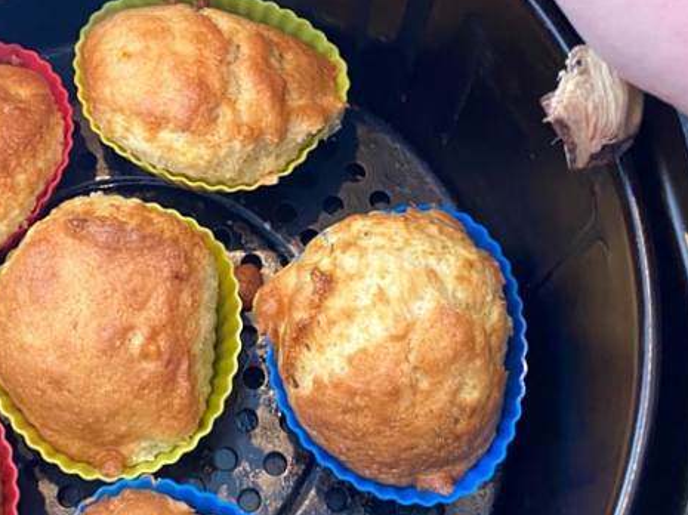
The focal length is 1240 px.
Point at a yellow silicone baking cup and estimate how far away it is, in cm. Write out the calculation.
Location: (228, 8)
Endpoints: (76, 56), (346, 68)
Size in the image = sqrt((346 - 76)^2 + (68 - 56)^2) = 270 px
Physical size: about 7.3 cm
Distance = focal length * physical size / size in the image = 1240 * 7.3 / 270 = 33.5 cm
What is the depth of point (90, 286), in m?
0.294
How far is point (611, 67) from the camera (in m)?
0.238
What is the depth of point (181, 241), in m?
0.304
